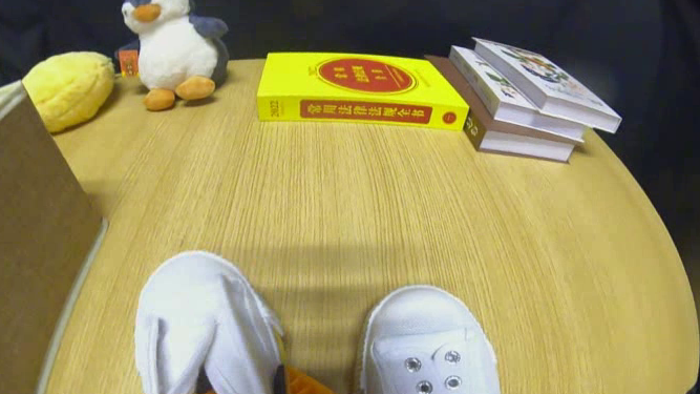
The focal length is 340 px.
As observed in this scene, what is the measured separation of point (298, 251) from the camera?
26.6 centimetres

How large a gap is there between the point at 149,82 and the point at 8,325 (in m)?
0.405

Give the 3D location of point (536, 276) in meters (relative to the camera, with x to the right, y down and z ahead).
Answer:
(0.173, 0.074, 0.271)

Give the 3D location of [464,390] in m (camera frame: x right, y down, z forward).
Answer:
(0.068, 0.111, 0.148)

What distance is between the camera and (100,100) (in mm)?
397

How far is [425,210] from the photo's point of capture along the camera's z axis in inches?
12.34

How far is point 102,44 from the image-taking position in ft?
2.038

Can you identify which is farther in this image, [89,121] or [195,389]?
[89,121]

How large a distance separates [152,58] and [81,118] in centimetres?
14.9

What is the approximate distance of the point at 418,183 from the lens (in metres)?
0.340

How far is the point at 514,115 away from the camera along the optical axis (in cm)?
38.3

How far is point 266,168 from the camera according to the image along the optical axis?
0.337 meters

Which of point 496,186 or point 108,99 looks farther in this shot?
point 108,99

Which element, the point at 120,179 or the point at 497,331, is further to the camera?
the point at 120,179

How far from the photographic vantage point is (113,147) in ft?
1.155

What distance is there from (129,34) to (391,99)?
662 millimetres

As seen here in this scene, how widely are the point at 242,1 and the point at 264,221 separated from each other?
542 mm
